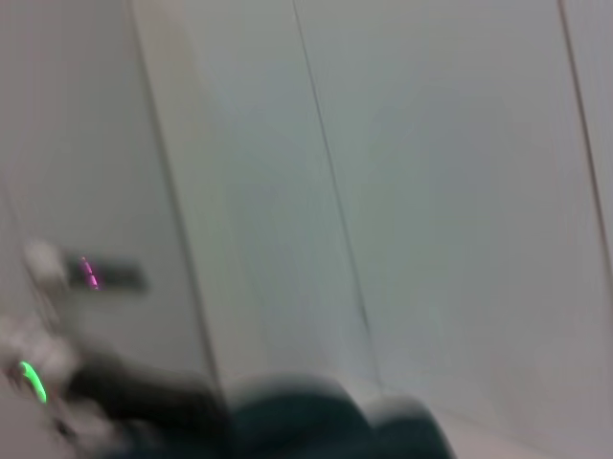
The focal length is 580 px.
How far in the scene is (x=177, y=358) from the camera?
1.476m

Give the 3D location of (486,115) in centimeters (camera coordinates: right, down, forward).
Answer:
(16.2, -10.9, 54.4)

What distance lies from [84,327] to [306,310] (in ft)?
2.284

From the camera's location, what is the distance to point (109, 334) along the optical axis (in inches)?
55.83

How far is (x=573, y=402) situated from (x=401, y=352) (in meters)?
0.247

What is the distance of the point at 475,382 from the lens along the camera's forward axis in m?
0.659

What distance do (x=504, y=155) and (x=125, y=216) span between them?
109.3 cm

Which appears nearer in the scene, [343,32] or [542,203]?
[542,203]

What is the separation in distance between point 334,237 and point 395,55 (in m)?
0.288

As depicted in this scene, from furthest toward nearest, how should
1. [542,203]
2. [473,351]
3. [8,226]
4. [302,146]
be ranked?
[8,226], [302,146], [473,351], [542,203]

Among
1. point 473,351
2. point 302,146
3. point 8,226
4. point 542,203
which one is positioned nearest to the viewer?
point 542,203

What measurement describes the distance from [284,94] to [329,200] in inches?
6.82

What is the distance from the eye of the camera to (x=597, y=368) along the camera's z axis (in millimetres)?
520

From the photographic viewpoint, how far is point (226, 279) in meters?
1.268

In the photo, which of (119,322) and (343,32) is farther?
(119,322)

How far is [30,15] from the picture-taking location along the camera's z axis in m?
1.374

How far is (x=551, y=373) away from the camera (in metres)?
0.565

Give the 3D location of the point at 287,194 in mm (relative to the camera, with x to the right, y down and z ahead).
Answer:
(-40, -59, 916)

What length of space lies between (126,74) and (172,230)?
15.77 inches

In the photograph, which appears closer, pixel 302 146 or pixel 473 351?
pixel 473 351

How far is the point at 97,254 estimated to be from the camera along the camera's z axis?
1407mm

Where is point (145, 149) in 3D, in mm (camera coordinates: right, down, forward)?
(-416, -204, 1443)

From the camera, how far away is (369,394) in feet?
2.844
